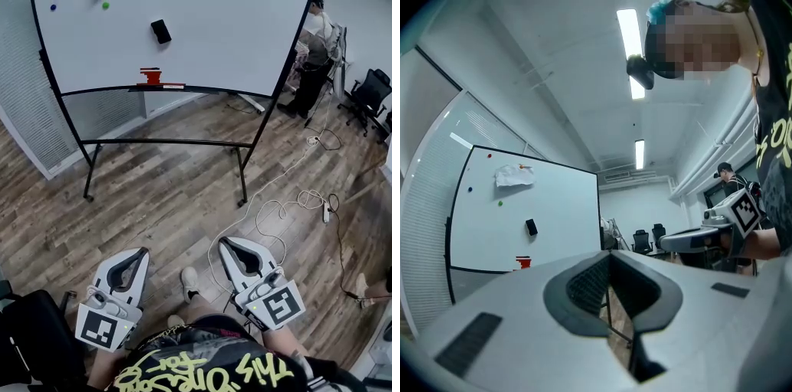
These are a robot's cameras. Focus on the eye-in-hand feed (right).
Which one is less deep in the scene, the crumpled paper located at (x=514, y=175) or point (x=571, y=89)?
The crumpled paper located at (x=514, y=175).
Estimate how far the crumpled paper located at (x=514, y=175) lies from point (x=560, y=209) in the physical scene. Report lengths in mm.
Approx. 414 millimeters.
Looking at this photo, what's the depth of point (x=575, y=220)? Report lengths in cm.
Approx. 89.8 centimeters.
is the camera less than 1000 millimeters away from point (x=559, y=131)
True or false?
False.
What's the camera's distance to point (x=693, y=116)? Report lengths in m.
Approx. 1.627 meters.
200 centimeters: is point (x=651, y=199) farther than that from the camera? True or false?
True.
